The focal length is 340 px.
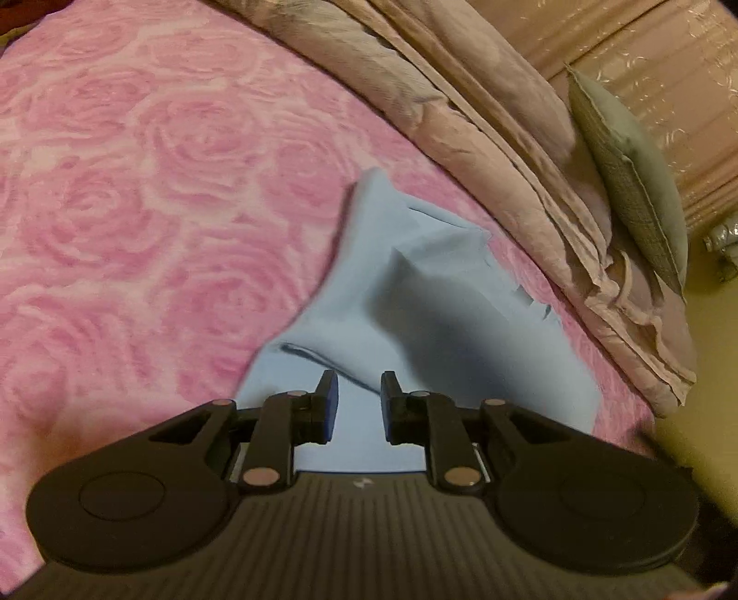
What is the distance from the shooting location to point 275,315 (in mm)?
231

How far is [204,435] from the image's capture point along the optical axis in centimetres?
7.2

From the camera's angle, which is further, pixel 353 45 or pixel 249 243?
pixel 353 45

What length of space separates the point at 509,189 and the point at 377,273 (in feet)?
0.89

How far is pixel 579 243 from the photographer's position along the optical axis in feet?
1.49

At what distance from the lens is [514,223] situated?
45.6 centimetres

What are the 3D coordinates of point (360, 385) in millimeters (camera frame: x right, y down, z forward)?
(-1, 65, 244)

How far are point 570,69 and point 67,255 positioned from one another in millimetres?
908

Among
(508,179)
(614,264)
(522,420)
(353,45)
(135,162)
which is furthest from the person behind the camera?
(614,264)

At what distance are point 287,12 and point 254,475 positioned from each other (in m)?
0.49

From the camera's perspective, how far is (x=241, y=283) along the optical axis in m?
0.22

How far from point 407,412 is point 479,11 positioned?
165.0 cm

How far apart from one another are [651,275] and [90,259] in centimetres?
83.0

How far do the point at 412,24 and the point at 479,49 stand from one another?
96 mm

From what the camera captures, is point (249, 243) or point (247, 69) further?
point (247, 69)

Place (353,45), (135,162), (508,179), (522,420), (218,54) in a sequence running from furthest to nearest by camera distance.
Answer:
(508,179) → (353,45) → (218,54) → (135,162) → (522,420)

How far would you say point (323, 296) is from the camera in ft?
0.80

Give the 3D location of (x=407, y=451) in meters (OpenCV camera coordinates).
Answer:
(0.035, 0.119, 0.241)

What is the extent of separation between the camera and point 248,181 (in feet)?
0.85

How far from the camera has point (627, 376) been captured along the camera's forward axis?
64.8 cm

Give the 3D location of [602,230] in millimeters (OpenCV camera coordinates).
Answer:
(388, -105, 449)

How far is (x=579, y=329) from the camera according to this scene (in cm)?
53.3

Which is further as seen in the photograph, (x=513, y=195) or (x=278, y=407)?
(x=513, y=195)
